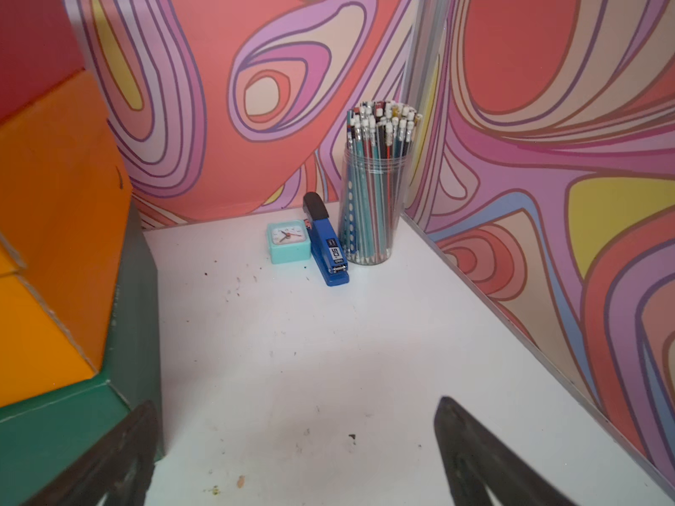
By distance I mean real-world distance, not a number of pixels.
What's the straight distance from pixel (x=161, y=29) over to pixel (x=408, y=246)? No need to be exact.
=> 47 centimeters
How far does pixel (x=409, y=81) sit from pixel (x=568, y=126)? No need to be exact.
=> 27 centimeters
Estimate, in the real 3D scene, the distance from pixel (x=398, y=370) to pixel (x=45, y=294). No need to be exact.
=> 30 centimeters
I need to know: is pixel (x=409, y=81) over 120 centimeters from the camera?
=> no
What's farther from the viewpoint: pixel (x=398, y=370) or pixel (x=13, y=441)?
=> pixel (x=398, y=370)
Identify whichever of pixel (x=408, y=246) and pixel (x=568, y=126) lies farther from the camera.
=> pixel (x=408, y=246)
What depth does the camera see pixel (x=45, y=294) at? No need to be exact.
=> 12 centimeters
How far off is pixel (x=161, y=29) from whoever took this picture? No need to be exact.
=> 36 centimeters
